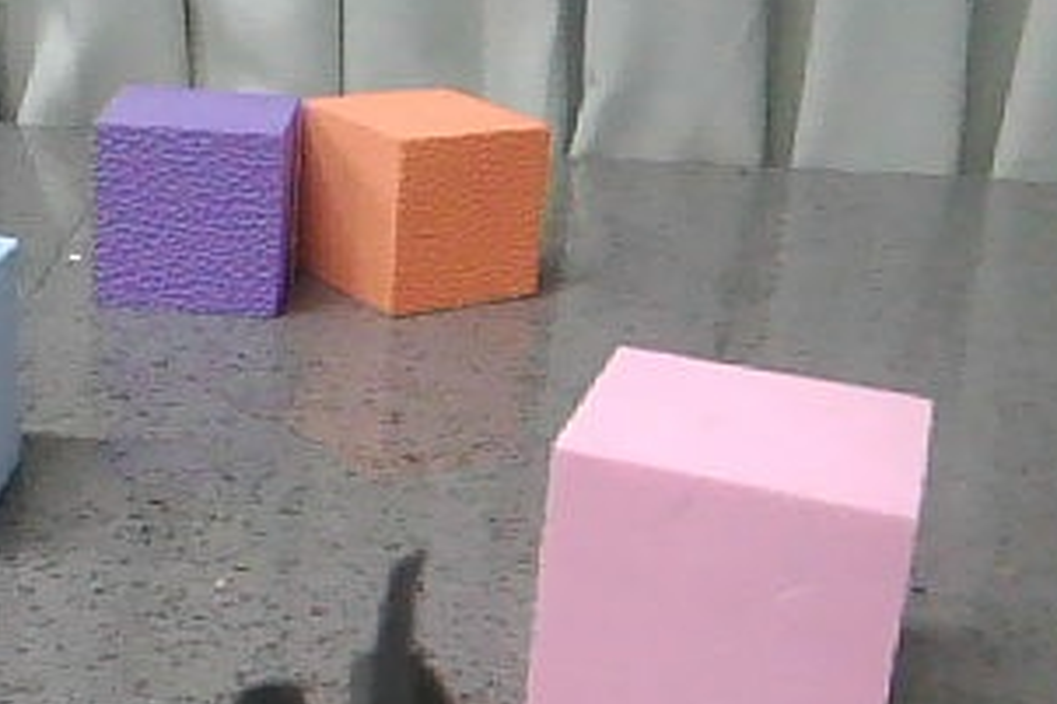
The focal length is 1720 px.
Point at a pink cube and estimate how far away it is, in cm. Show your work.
Pixel: (729, 576)
Opposite edges: (539, 547), (905, 609)
Apparent size = √((905 − 539)² + (609 − 547)²) = 371 px
True size ≈ 6.3 cm
Distance from the camera = focal length × true size ÷ apparent size = 1720 × 6.3 ÷ 371 = 29.2 cm
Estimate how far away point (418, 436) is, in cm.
46.1
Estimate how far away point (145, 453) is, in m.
0.44
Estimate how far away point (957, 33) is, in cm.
75.1
